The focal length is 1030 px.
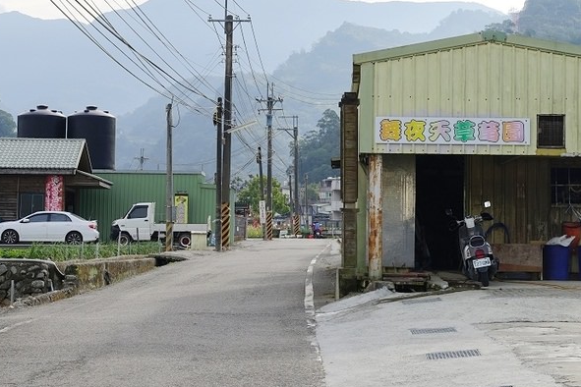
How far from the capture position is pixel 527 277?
18428 mm

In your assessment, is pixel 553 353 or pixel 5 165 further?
pixel 5 165

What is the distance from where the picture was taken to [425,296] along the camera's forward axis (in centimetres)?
1608

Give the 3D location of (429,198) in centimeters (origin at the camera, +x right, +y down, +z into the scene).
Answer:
(299, 11, 2228)

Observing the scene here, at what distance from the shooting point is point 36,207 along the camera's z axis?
3929 centimetres

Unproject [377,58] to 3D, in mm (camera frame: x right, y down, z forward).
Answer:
(1464, -2286, 17344)

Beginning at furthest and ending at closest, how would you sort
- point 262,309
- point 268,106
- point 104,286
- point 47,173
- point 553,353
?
point 268,106, point 47,173, point 104,286, point 262,309, point 553,353

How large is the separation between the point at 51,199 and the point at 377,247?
946 inches

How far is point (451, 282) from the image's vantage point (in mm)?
17323

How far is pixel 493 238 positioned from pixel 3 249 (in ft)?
50.0

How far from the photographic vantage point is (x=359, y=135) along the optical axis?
17496mm

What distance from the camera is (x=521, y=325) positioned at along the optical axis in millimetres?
12865

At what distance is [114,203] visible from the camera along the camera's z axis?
45.4 m

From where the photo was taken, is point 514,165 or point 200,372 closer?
point 200,372

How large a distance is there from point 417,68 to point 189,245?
24701 millimetres

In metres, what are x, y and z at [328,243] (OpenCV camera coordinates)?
(1.80, 2.32, 48.48)

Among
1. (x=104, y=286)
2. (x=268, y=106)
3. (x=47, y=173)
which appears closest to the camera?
(x=104, y=286)

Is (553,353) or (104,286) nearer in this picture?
(553,353)

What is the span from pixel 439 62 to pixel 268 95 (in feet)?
151

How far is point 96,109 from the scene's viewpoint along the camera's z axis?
174ft

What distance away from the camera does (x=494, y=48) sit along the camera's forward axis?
17.4m

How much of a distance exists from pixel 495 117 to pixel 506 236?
250 cm

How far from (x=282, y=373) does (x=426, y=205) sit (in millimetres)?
12060
